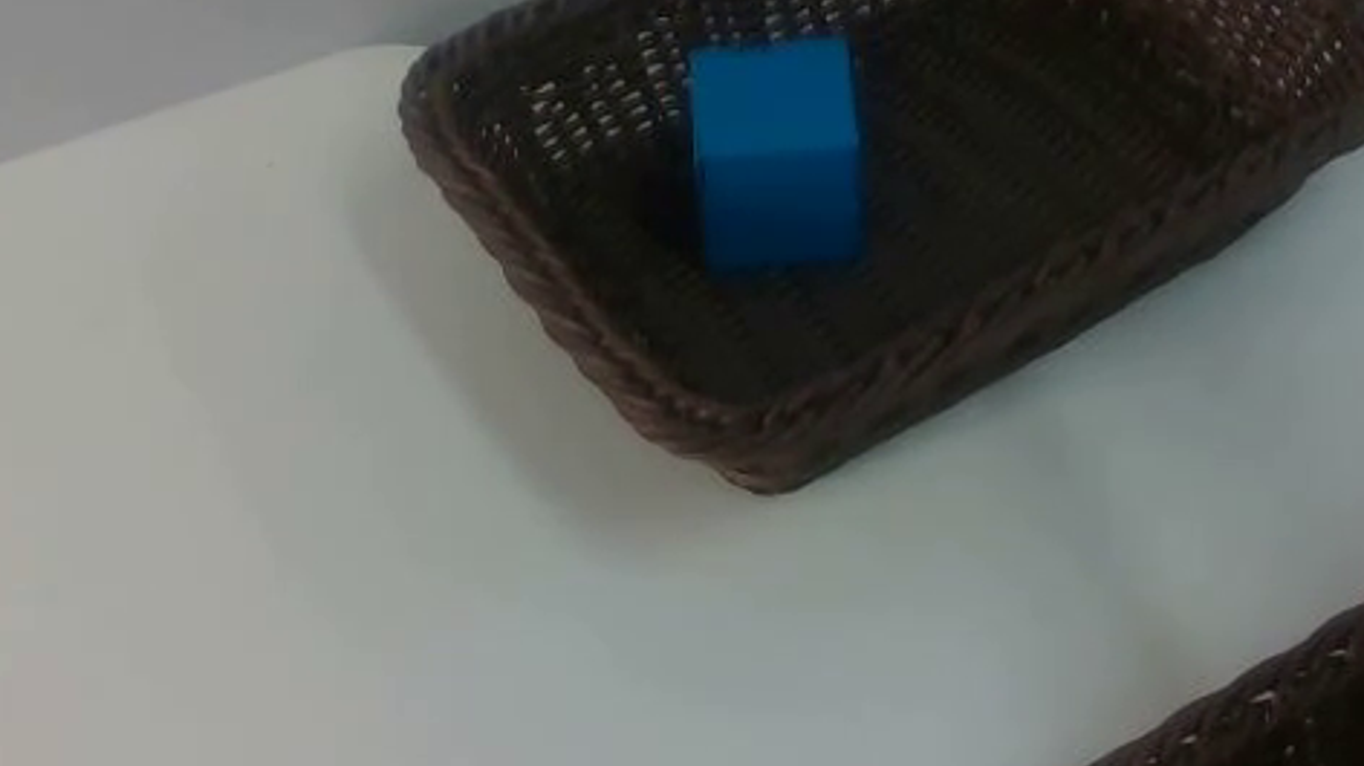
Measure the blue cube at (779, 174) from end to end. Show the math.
Physical size ≈ 6.8 cm
Edges: (768, 47), (788, 265)
Size in the image = √((788 - 768)² + (265 - 47)²) = 219 px
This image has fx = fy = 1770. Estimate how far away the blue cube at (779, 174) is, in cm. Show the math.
Depth = focal length × physical size / size in the image = 1770 × 6.8 / 219 = 55.0 cm
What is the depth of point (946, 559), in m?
0.528
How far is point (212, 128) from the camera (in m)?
0.639
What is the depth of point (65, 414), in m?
0.564
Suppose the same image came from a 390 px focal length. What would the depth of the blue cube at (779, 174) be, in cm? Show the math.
Depth = focal length × physical size / size in the image = 390 × 6.8 / 219 = 12.1 cm
